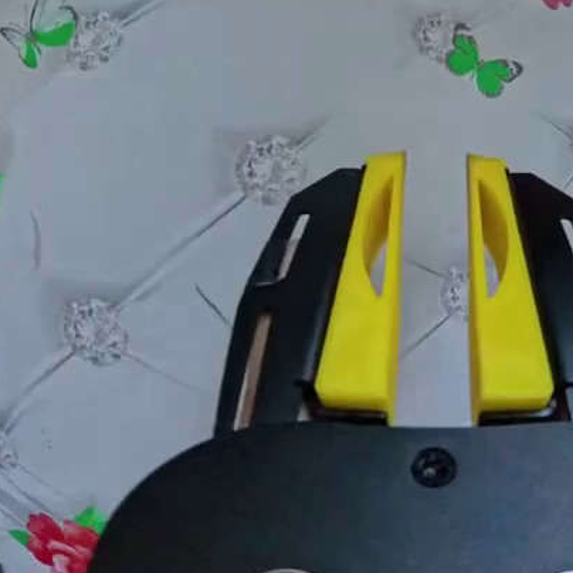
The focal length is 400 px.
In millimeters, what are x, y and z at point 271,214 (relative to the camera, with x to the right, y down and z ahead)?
(-7, -32, 183)

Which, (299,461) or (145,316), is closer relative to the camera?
(299,461)

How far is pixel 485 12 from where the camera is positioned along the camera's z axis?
166 mm

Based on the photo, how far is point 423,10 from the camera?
0.168 metres

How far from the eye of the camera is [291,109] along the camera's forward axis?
17.6 cm

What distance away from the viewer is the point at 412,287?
0.615 ft

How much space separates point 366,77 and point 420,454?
173 millimetres

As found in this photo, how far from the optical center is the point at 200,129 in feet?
0.584

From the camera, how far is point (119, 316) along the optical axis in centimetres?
19.0

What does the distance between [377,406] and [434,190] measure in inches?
5.55

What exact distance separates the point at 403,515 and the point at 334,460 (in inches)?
0.50

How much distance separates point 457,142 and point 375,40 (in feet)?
0.225

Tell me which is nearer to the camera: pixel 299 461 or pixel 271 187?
pixel 299 461

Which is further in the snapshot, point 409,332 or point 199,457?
point 409,332

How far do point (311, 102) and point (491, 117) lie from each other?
9.6 centimetres

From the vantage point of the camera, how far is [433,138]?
17.7cm

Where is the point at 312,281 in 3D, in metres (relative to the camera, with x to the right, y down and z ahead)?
(0.005, -0.001, 0.087)

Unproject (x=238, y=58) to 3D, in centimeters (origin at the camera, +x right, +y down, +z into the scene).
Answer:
(-2.9, -10.3, 17.3)

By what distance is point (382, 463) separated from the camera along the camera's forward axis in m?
0.057

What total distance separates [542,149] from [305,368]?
18.8cm

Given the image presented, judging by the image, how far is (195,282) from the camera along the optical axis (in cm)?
18.7
